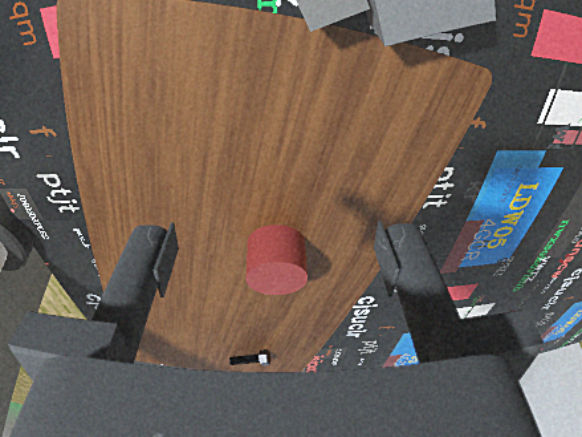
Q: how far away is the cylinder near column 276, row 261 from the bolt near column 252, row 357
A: Approx. 0.258 metres.
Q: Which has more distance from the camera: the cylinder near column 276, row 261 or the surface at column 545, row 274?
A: The surface at column 545, row 274.
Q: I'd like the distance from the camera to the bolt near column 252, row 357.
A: Approx. 0.488 metres.
